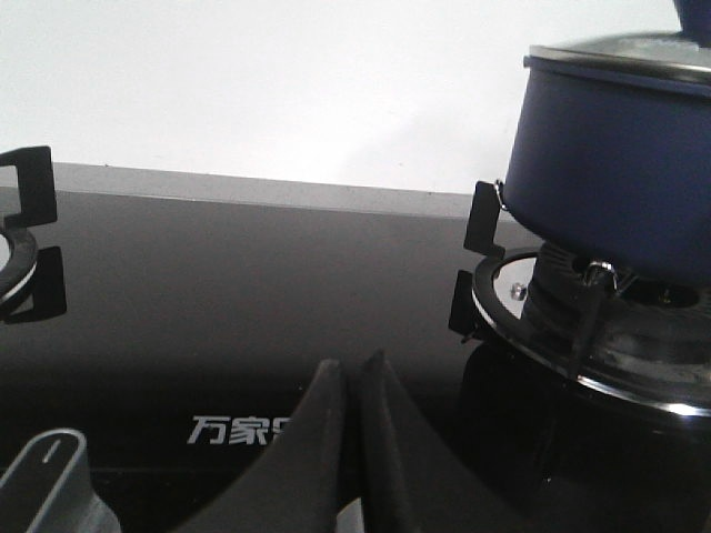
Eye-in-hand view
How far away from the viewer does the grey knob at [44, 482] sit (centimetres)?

12.9

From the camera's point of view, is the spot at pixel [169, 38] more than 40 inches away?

no

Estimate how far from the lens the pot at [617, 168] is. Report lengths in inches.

9.5

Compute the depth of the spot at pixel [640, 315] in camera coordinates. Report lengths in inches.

10.6

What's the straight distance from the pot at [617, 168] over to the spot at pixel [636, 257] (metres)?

0.040

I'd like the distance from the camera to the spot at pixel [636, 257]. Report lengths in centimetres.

24.4

